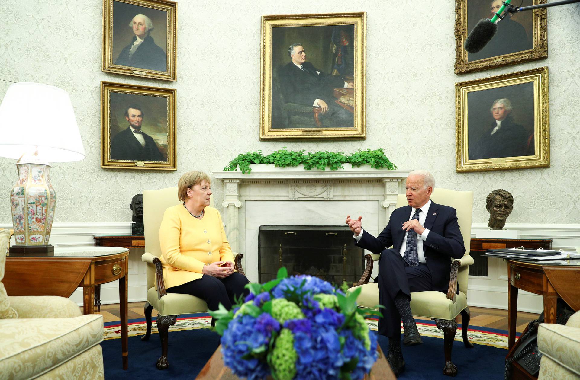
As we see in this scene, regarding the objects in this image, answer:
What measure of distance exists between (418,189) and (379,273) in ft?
2.56

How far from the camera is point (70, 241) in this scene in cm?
447

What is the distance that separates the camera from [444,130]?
4.78 meters

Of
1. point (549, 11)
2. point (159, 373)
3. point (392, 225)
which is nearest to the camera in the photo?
point (159, 373)

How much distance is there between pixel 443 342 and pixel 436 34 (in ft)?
12.6

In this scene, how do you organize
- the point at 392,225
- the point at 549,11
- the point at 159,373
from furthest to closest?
1. the point at 549,11
2. the point at 392,225
3. the point at 159,373

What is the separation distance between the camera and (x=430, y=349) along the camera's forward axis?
297cm

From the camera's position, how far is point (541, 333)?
1.73 m

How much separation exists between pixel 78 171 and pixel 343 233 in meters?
3.46

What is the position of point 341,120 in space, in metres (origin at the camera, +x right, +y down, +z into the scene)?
(0.70, -0.95, 4.94)

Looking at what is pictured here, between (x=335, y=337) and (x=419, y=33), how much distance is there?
16.2 ft

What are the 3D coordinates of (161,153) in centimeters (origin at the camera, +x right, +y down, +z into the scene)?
(-171, -48, 484)

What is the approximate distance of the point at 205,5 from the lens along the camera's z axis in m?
5.04

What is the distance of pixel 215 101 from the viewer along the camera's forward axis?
16.5ft

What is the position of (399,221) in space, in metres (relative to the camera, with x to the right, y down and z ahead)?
(0.91, 0.27, 3.02)

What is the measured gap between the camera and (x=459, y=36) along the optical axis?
15.3 feet

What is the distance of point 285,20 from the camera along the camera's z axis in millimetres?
5023

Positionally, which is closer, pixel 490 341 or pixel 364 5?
pixel 490 341

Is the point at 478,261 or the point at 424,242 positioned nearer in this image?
the point at 424,242

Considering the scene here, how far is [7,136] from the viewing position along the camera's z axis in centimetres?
224

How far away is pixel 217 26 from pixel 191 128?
4.86ft

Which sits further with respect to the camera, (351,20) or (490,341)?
(351,20)

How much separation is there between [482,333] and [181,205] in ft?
9.70
